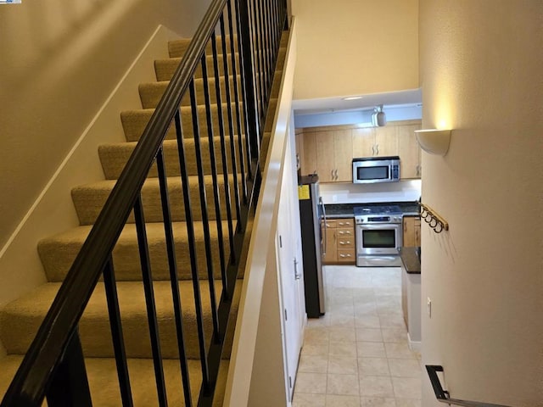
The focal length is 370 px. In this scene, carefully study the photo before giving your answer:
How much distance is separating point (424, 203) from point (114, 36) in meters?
2.27

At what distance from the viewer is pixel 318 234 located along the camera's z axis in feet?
15.8

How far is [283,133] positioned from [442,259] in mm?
1129

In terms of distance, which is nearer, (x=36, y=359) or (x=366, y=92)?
(x=36, y=359)

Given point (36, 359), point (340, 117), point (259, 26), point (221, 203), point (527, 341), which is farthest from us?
point (340, 117)

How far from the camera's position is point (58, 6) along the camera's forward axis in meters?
1.86

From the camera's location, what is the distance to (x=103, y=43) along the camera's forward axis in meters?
2.16

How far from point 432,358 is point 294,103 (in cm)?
224

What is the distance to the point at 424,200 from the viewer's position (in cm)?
250

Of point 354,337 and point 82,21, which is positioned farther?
point 354,337

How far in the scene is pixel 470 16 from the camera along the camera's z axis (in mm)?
1440

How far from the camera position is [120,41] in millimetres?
2316

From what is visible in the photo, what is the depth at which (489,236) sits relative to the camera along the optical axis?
132 cm

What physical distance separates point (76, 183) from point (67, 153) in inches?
6.3

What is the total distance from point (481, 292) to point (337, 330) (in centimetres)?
339

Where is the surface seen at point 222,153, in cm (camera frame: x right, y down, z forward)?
(-17, -17, 127)

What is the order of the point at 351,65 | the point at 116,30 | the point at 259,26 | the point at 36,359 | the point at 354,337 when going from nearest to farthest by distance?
the point at 36,359 → the point at 259,26 → the point at 116,30 → the point at 351,65 → the point at 354,337

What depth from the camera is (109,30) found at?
2.22 meters

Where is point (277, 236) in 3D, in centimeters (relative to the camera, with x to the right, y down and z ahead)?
(5, 28, 305)

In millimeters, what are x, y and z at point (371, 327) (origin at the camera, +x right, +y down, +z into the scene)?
(1245, 1552, 4578)

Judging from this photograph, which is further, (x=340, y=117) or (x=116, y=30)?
(x=340, y=117)

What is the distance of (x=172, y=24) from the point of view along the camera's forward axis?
300 centimetres

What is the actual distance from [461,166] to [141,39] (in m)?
2.19
